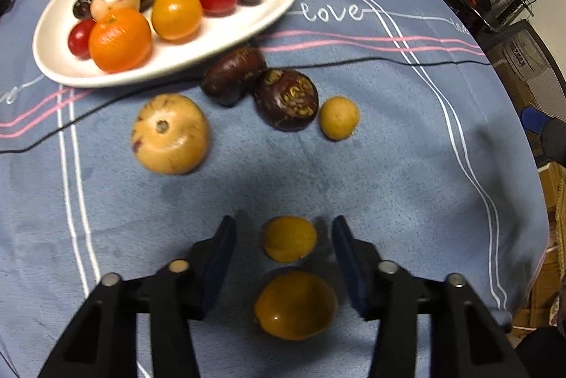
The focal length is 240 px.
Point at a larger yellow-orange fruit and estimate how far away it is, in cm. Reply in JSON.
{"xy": [119, 42], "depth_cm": 10.9}
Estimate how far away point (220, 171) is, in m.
0.140
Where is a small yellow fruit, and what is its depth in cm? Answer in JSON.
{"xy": [339, 116], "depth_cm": 14.6}
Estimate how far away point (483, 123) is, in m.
0.199
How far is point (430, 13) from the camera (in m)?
0.243
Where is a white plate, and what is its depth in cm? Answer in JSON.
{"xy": [219, 33], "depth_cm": 16.2}
